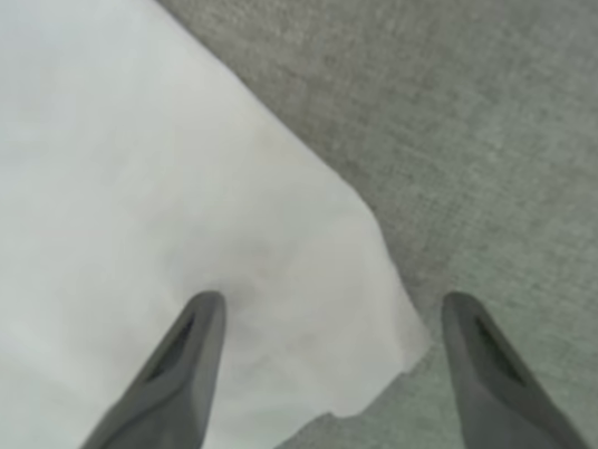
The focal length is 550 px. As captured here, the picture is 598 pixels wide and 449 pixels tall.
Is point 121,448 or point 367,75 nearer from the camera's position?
point 121,448

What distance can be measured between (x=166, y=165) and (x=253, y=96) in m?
0.021

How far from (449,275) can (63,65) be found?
0.272 ft

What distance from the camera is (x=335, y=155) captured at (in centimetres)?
10.5

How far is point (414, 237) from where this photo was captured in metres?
0.110

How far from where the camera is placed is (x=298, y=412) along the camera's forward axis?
0.117m

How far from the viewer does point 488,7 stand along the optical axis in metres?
0.101

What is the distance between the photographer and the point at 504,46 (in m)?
0.103

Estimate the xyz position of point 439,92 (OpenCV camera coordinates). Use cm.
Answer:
(2.7, -2.5, 10.4)

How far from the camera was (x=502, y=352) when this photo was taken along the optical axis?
0.281 ft

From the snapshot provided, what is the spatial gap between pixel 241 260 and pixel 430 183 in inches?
1.59

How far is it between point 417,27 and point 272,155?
3.5 cm

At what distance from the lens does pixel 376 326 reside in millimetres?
112

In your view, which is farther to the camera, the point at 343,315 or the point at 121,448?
the point at 343,315

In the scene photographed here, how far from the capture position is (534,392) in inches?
3.03

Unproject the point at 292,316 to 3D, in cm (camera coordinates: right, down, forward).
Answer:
(-0.1, 1.9, 11.2)

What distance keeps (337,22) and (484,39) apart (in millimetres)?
28

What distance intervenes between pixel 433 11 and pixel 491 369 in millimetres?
64

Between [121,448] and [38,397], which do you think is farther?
[38,397]

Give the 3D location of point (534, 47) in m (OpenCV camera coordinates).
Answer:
(0.045, -0.033, 0.103)

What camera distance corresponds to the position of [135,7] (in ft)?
0.322
